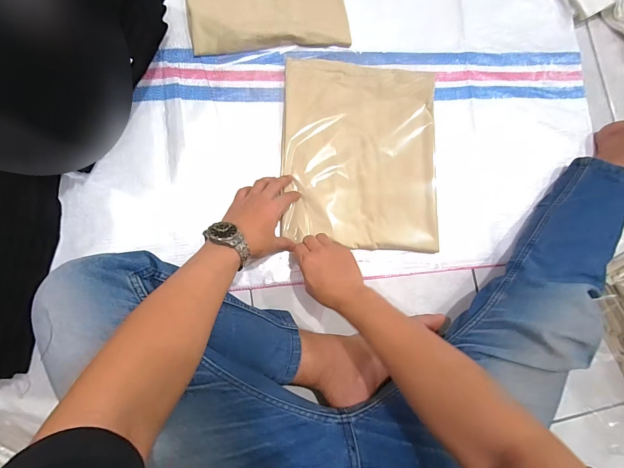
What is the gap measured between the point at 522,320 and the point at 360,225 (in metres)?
0.271

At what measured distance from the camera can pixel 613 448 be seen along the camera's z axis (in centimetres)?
52.0

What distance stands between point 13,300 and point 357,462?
1.568ft

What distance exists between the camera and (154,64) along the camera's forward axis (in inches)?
20.41

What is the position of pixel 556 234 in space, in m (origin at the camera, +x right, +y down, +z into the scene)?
(0.409, 0.001, 0.515)

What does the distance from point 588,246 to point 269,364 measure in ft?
1.778

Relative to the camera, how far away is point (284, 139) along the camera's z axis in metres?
0.535

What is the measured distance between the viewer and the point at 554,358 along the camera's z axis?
0.400m

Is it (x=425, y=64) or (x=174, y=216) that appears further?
(x=425, y=64)

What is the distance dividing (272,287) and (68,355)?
0.269 metres

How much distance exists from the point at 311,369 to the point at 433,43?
0.684 metres

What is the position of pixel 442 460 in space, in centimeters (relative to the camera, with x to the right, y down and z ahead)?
(15.0, 26.2, 35.5)

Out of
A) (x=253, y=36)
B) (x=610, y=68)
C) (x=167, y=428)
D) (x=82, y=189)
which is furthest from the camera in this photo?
(x=610, y=68)

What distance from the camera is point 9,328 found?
1.307 feet

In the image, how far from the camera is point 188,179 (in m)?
0.511

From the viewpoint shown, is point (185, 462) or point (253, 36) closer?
point (185, 462)

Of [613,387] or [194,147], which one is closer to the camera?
[194,147]

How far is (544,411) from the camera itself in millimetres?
394

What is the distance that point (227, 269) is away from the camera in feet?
1.240

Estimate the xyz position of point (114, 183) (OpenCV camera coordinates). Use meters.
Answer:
(-0.316, -0.080, 0.490)

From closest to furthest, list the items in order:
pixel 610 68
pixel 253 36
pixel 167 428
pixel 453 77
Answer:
pixel 167 428 → pixel 253 36 → pixel 453 77 → pixel 610 68

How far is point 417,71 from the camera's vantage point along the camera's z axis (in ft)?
1.909

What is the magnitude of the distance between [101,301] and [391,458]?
1.233 feet
